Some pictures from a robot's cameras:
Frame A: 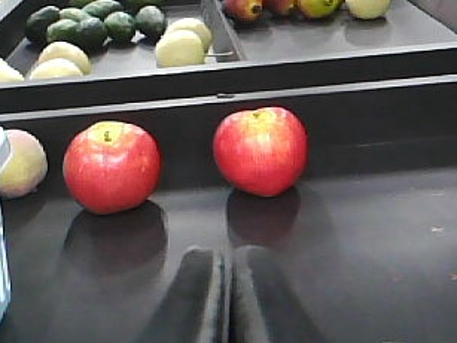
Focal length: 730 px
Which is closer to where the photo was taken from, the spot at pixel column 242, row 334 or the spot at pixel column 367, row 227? the spot at pixel column 242, row 334
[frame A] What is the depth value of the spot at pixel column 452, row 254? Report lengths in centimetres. roughly 64.1 cm
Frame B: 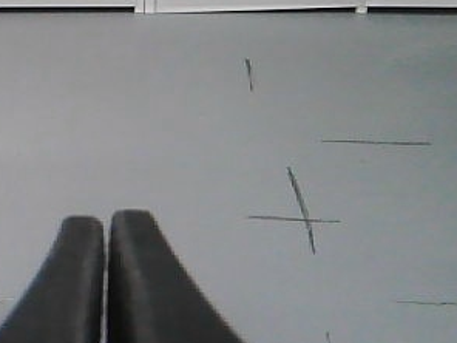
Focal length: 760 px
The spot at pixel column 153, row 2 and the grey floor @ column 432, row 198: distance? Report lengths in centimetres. roughly 159.6 cm
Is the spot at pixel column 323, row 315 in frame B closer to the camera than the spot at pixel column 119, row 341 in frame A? no
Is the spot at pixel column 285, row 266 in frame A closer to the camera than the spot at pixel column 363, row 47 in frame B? yes
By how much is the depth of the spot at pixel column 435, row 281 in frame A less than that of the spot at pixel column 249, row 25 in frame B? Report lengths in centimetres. 244.4 cm
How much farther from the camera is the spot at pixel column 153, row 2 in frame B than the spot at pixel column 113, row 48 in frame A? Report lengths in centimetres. 181.3 cm
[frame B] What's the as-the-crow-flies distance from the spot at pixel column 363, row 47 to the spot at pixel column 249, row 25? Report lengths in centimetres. roughly 45.3 cm
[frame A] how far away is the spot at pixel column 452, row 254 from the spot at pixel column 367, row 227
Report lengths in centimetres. roughly 8.5 cm
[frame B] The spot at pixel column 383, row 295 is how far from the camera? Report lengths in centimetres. roughly 163.2 cm
